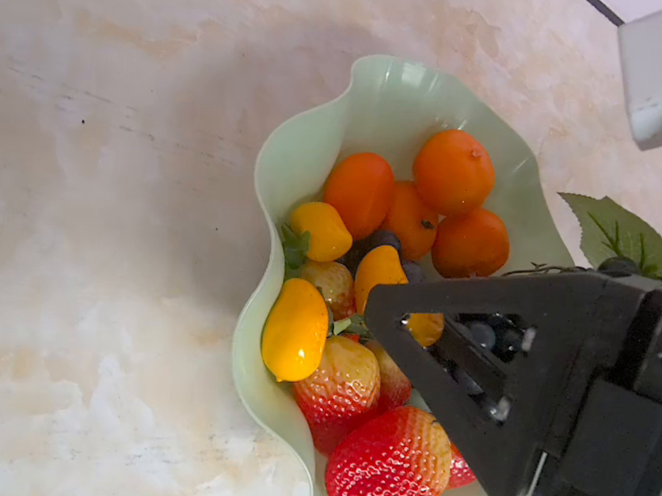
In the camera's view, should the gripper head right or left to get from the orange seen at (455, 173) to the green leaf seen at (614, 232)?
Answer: Right
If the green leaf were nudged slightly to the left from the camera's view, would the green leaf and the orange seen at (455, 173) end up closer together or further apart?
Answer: Closer together
